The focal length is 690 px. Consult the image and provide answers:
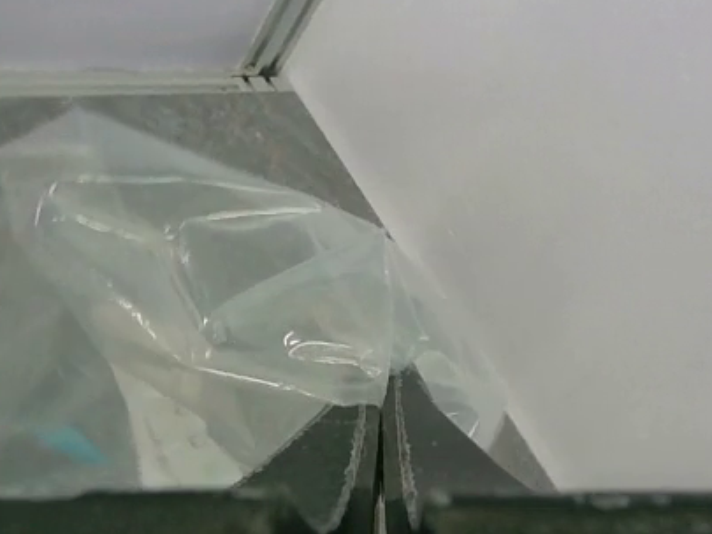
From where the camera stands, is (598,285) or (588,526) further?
(598,285)

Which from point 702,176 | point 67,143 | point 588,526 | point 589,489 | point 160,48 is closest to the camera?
point 588,526

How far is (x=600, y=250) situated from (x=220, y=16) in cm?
45.0

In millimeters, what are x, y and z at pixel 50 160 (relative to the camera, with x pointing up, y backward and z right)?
(83, -547, -238)

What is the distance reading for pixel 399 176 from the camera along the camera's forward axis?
2.326ft

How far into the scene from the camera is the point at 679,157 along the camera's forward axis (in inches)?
20.30

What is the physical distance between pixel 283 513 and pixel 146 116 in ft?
2.087

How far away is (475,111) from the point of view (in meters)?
0.633

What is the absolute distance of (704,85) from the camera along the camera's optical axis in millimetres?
495

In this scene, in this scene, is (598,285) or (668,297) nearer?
(668,297)

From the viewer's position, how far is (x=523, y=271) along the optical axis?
629 mm

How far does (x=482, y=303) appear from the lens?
665mm

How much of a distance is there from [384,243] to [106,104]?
28.5 cm

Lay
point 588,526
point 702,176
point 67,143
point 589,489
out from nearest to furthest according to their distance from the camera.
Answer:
point 588,526 → point 702,176 → point 67,143 → point 589,489

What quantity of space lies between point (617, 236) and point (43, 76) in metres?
0.517

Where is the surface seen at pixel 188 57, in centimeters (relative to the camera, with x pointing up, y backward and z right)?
(22.5, -74.6, -17.8)

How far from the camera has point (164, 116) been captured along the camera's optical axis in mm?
639

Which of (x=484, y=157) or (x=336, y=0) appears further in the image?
(x=336, y=0)

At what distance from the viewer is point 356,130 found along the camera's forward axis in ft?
2.421

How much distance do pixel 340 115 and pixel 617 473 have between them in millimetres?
456

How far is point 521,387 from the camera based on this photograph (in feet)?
2.139

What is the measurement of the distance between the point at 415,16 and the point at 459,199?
18.1 centimetres

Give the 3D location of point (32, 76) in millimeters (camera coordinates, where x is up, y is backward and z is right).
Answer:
(166, -611, -281)
